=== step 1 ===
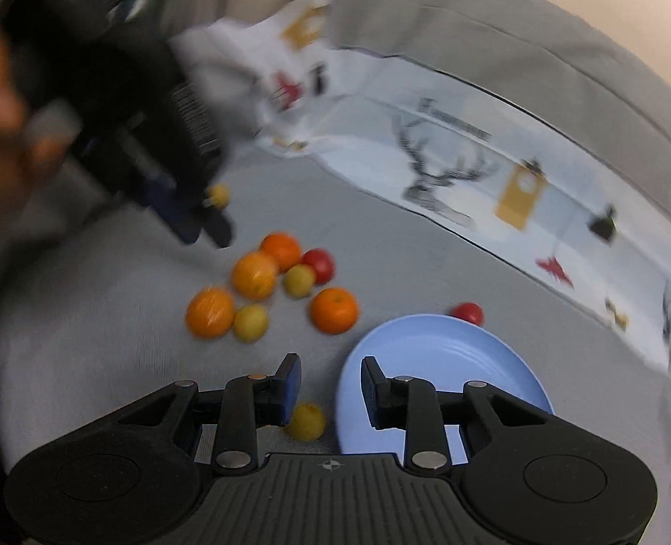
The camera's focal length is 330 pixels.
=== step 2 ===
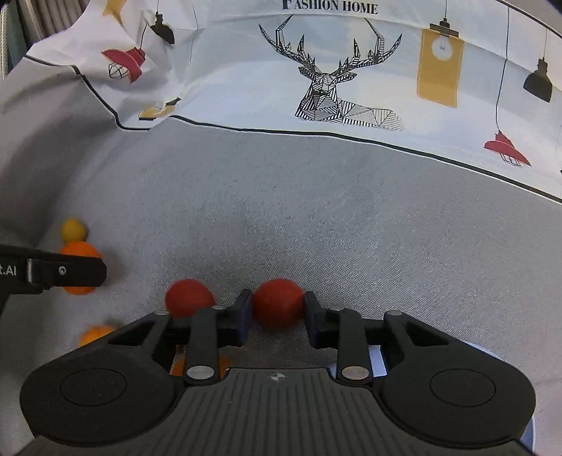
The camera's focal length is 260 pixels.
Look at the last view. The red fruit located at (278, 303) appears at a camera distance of 13.3 cm.
